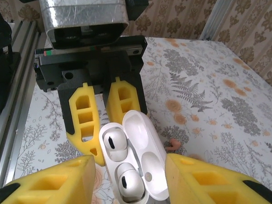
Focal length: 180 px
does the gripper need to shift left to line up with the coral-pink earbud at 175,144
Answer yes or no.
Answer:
no
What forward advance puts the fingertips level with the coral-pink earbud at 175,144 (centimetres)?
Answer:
20.0 centimetres
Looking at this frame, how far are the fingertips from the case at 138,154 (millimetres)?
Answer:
25 millimetres
